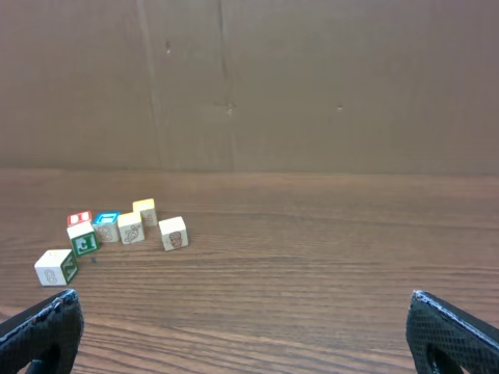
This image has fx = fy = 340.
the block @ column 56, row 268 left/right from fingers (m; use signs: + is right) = -0.211
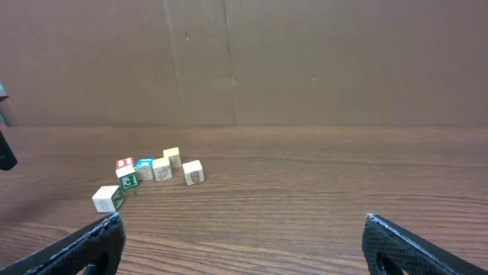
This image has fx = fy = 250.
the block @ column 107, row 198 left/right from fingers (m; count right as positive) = -0.208
